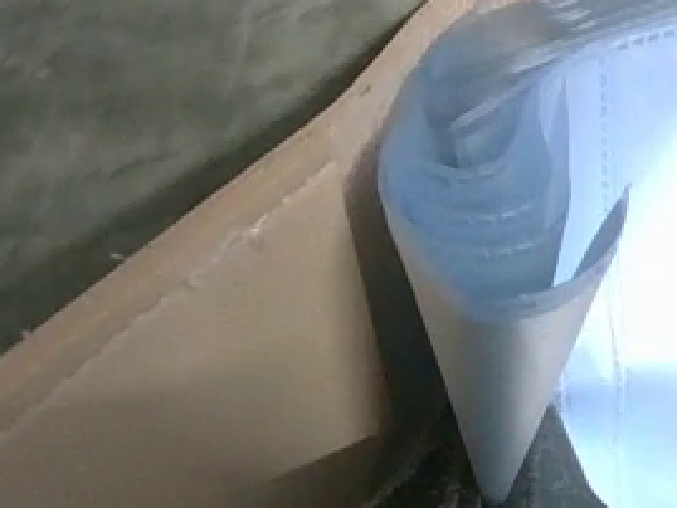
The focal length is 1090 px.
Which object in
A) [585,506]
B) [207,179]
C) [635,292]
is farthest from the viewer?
[635,292]

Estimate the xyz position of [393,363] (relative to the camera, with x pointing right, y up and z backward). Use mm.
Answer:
(8, -15, -147)

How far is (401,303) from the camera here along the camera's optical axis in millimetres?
143

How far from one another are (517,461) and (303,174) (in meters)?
0.041

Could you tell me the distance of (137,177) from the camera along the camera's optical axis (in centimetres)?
11.8

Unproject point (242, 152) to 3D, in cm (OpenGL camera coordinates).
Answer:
(-1.0, 1.1, -12.3)

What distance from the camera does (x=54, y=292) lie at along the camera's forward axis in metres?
0.118

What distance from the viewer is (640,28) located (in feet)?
0.414

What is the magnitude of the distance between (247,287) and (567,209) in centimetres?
4.0

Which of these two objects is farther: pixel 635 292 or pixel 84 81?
pixel 635 292

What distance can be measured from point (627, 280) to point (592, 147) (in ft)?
0.069

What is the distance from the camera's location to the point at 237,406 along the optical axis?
5.33 inches

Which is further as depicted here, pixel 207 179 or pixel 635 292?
pixel 635 292

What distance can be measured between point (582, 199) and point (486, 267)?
0.055ft

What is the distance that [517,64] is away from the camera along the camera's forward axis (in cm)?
12.6

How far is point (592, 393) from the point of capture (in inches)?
5.97

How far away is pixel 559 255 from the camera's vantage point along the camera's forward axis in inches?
5.31

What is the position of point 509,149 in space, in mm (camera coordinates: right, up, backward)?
(21, 12, -128)

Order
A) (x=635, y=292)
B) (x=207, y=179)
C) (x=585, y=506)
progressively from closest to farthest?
(x=585, y=506) → (x=207, y=179) → (x=635, y=292)

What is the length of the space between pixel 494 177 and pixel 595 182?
0.014 m

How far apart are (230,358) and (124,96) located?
0.113 feet

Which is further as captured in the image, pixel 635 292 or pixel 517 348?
pixel 635 292

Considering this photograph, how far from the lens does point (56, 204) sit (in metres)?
0.114
